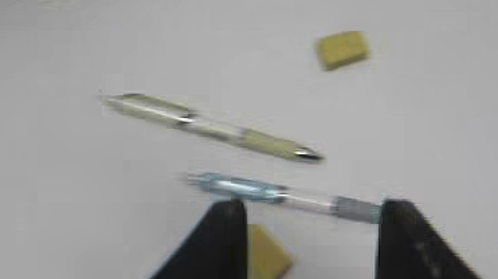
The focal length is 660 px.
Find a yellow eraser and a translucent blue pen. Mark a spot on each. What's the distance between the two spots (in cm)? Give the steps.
Yellow eraser: pixel (341, 48), depth ≈ 44.1 cm
Translucent blue pen: pixel (216, 183), depth ≈ 40.3 cm
Difference in the image plane ≈ 11.5 cm
Depth difference = 44.1 - 40.3 = 3.8 cm
Total distance = sqrt(difference in the image plane^2 + depth difference^2) = sqrt(11.5^2 + 3.8^2) = 12.1 cm
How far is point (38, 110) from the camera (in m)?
0.42
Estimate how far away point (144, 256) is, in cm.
38.1
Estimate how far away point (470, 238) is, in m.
0.40
